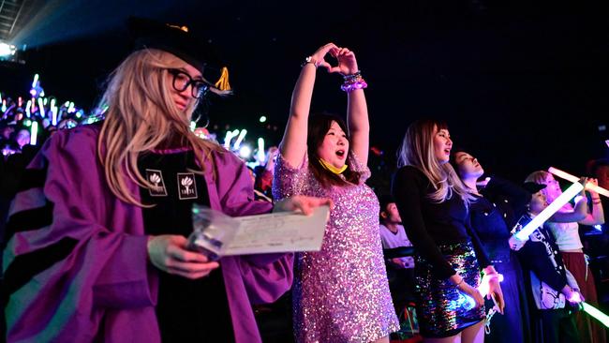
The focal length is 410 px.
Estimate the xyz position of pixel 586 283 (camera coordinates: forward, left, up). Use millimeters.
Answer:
(4223, -2922, -1162)

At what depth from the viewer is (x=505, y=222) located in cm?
386

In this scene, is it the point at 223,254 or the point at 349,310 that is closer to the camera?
the point at 223,254

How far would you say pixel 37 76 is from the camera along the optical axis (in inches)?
494

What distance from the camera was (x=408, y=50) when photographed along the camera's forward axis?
26.3 feet

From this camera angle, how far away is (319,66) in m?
2.41

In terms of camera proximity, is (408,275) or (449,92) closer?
(408,275)

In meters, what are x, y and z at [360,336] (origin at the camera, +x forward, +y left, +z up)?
(2.02, -0.28, -0.82)

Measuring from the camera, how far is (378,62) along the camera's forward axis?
8.51 m

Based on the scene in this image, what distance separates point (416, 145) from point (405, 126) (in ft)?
25.6

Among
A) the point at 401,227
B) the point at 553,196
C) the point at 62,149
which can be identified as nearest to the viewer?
the point at 62,149

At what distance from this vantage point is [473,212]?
11.0 ft

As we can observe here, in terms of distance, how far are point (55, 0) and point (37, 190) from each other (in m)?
12.9

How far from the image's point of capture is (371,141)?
455 inches

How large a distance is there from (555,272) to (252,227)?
3.75m

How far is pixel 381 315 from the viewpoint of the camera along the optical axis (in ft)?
7.05

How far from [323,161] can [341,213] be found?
0.35 m

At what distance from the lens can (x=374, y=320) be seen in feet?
6.88

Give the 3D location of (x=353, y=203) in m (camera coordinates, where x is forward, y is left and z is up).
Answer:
(2.23, -0.27, -0.18)

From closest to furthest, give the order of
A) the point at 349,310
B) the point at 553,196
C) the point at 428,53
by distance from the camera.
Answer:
the point at 349,310, the point at 553,196, the point at 428,53

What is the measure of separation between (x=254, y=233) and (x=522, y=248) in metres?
3.78

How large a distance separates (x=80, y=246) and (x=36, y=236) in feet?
0.39

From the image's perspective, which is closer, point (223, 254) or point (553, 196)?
point (223, 254)
